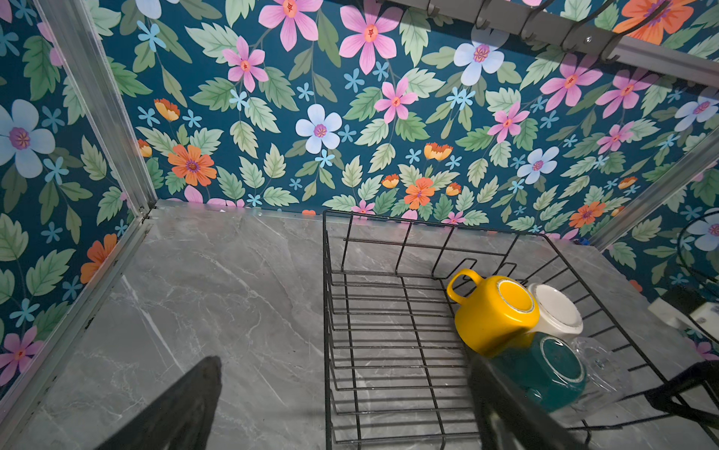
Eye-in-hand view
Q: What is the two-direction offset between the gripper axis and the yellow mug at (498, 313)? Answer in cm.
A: 21.2cm to the right; 16.3cm down
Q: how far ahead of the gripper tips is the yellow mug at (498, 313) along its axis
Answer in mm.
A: 192mm
